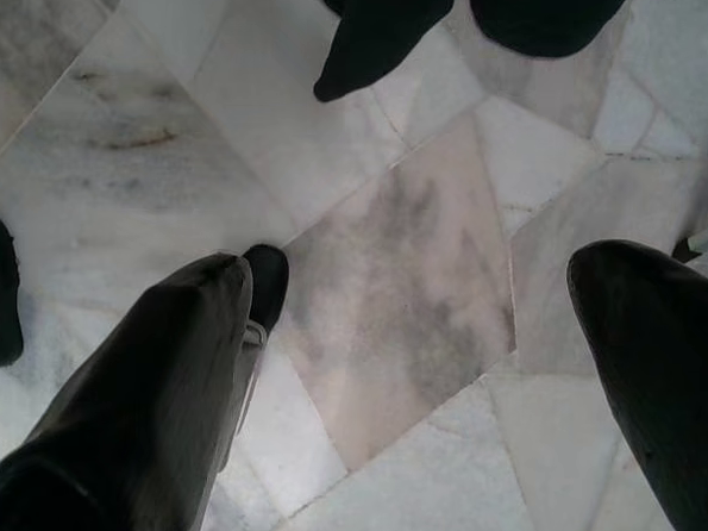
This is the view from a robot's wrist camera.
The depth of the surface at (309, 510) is 67 cm.
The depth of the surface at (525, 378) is 69 cm.
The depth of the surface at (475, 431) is 69 cm.
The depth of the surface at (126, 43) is 59 cm.
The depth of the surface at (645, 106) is 68 cm.
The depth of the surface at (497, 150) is 65 cm.
